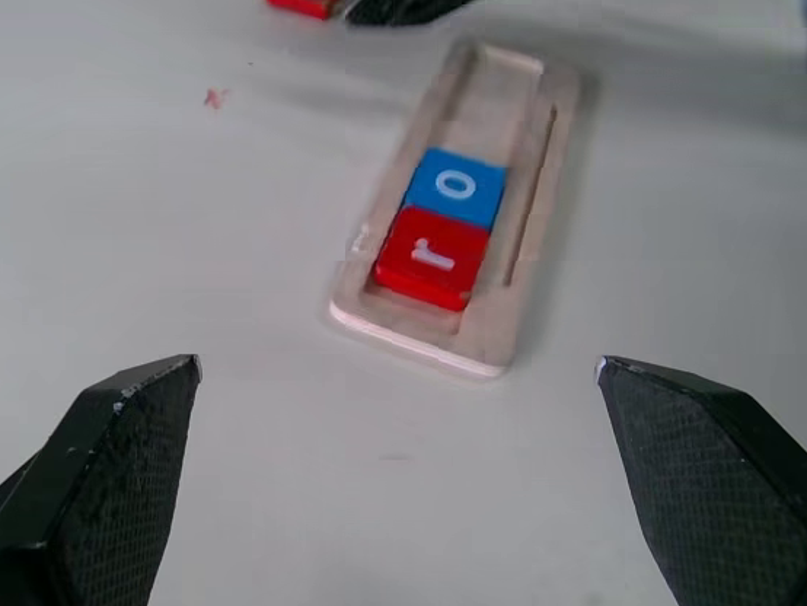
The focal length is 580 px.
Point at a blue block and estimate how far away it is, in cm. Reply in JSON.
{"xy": [453, 185], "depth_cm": 20.2}
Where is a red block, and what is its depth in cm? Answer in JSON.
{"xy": [430, 257], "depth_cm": 18.4}
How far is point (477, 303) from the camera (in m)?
0.181
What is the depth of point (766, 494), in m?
0.063
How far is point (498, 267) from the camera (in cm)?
19.0
